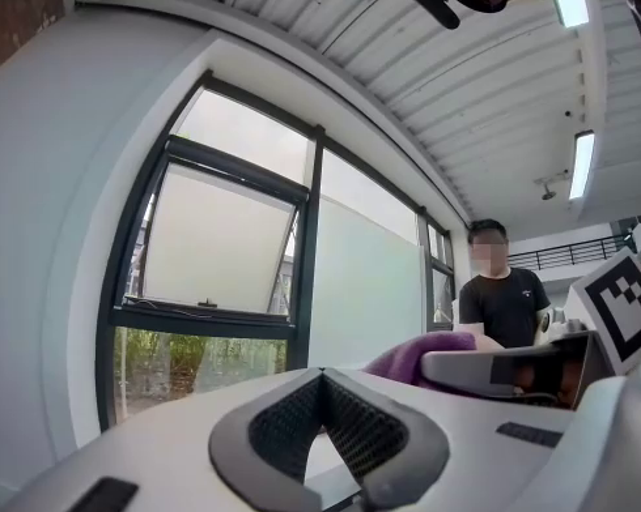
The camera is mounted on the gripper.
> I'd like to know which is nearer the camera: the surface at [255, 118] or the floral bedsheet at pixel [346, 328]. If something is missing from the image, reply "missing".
missing
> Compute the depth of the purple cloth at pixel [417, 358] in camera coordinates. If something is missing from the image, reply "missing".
The purple cloth at pixel [417, 358] sits about 0.142 metres away.
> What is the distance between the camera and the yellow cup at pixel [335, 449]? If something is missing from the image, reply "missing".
missing
